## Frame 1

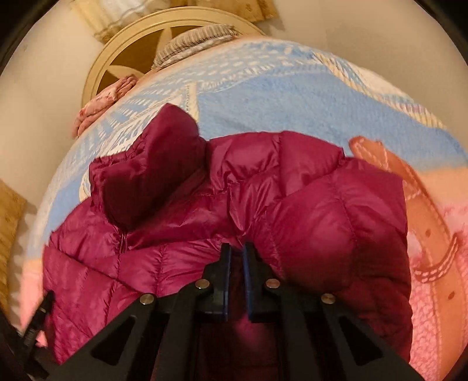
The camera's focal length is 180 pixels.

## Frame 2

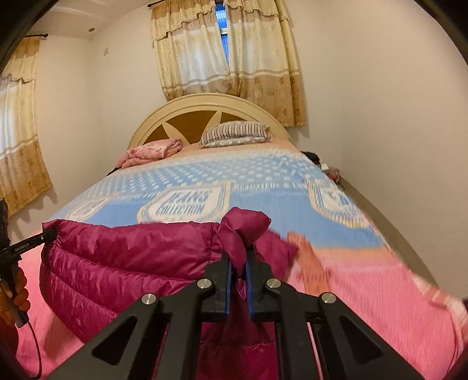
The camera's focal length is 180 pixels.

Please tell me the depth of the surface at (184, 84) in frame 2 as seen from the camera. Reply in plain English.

About 60 in from the camera.

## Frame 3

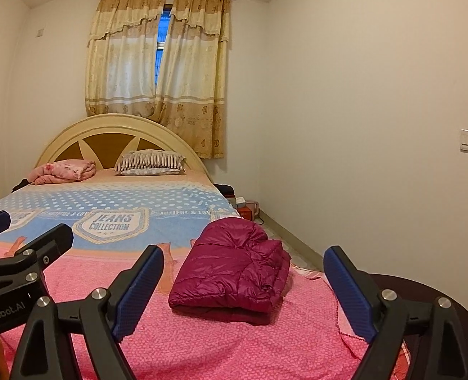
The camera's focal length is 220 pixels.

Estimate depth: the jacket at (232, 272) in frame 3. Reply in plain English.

The jacket at (232, 272) in frame 3 sits about 14 in away.

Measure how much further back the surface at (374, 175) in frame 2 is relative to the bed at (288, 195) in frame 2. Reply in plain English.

The gap is 24 in.

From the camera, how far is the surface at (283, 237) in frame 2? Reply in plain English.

About 15 in from the camera.

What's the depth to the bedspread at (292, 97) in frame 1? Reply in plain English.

I'd estimate 8 in.

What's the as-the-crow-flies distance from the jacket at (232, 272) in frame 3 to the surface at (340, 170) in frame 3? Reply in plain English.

47 in

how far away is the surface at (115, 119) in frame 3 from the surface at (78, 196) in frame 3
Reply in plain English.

About 41 in, straight-line.

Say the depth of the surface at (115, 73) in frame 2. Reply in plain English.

About 55 in from the camera.

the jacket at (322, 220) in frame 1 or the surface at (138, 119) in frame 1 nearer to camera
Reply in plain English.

The jacket at (322, 220) in frame 1, it seems.

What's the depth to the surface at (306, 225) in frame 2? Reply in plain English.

Depth: 16 in.

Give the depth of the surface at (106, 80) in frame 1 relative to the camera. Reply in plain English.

Roughly 39 in.

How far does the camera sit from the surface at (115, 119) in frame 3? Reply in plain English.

That's 70 in.

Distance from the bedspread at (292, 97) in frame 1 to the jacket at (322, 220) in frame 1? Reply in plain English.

Around 7 in, point to point.

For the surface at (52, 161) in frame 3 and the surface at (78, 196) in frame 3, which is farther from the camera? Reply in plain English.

The surface at (52, 161) in frame 3, it's more distant.

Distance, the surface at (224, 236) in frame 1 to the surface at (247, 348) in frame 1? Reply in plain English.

They're about 3 in apart.

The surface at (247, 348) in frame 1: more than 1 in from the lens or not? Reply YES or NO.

YES

